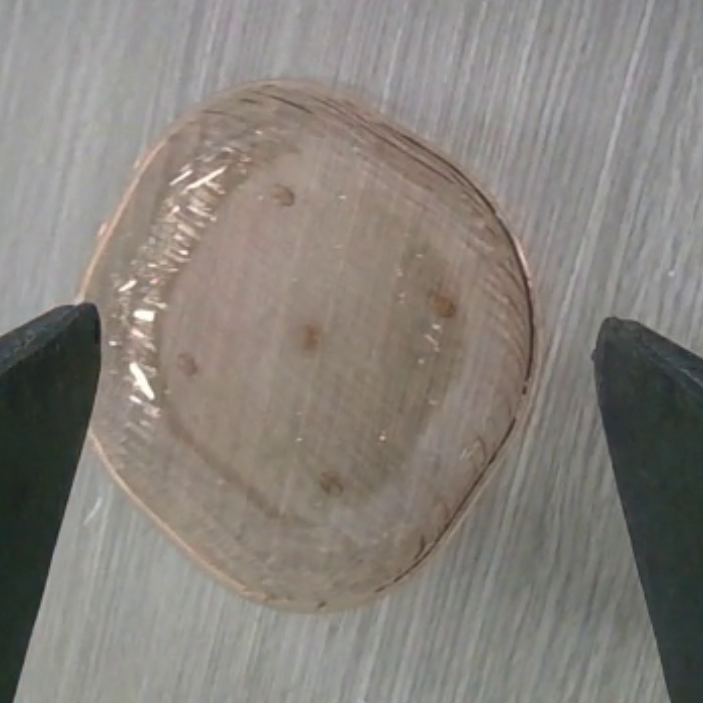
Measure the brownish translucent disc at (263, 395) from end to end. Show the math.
Physical size ≈ 15.3 cm
Endpoints: (171, 534), (429, 147)
Size in the image = √((429 − 171)² + (534 − 147)²) = 465 px
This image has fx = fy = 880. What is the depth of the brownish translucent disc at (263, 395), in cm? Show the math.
Depth = focal length × physical size ÷ size in the image = 880 × 15.3 ÷ 465 = 29.0 cm
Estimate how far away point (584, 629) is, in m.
0.234
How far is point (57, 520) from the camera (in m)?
0.134
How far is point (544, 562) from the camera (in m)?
0.240
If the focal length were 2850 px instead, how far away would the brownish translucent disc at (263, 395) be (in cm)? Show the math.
Depth = focal length × physical size ÷ size in the image = 2850 × 15.3 ÷ 465 = 93.8 cm
